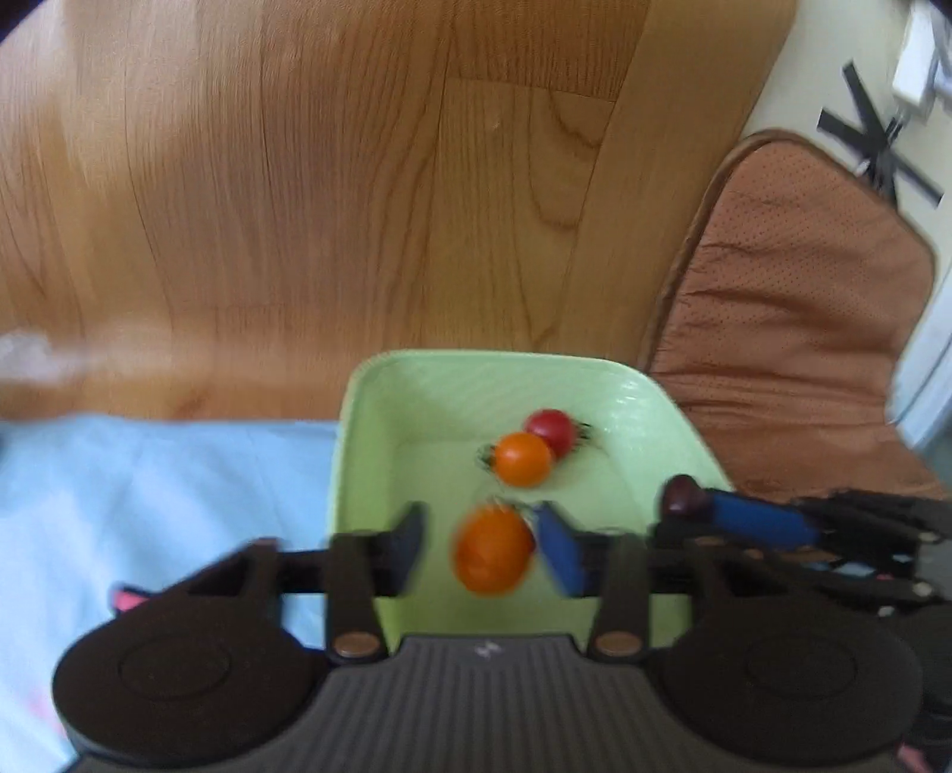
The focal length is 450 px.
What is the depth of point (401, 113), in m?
0.165
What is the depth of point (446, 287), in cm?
24.5
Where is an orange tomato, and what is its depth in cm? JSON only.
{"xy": [494, 549], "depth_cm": 13.8}
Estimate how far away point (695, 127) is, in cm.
18.3
